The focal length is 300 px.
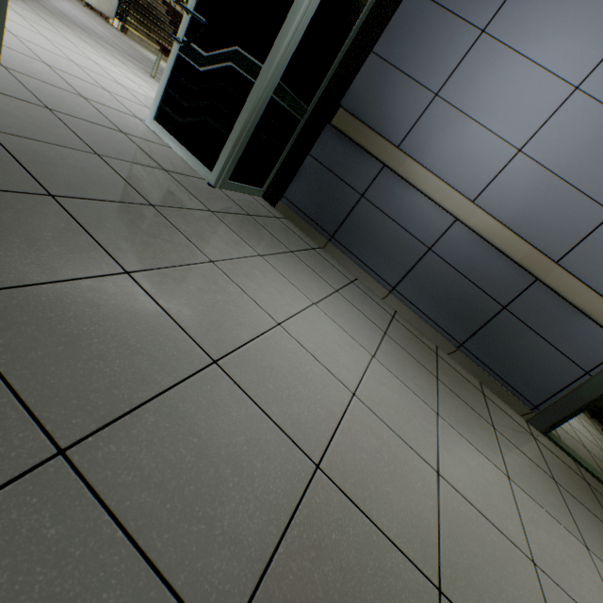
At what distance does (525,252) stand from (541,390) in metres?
1.24

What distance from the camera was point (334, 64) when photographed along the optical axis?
273 cm

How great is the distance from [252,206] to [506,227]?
2.19m

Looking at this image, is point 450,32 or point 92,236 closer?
point 92,236

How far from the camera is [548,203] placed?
7.81 feet

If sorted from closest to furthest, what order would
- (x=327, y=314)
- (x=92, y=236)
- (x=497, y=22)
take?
(x=92, y=236), (x=327, y=314), (x=497, y=22)

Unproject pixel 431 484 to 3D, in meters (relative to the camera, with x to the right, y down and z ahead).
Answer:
(0.55, 0.77, 1.27)

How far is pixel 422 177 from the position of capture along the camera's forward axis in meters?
2.64

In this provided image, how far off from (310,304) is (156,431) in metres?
1.27

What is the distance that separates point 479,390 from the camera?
103 inches

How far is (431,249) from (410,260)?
0.21 m

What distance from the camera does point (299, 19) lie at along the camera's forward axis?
2055 millimetres

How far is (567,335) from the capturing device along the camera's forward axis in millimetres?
2508

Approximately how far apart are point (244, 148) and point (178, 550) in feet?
8.74

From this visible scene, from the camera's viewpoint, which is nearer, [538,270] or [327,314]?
[327,314]

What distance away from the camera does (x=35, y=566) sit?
51cm

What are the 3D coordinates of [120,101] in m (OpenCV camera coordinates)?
(-1.77, -1.95, 2.94)

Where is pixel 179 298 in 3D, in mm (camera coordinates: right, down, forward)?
(-502, -14, 1241)

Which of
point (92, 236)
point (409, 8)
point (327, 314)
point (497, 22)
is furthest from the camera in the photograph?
point (409, 8)

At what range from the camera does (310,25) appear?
88.0 inches

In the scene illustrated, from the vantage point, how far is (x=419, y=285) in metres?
2.88

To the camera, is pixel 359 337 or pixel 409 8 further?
pixel 409 8

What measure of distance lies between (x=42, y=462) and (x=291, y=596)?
2.01ft
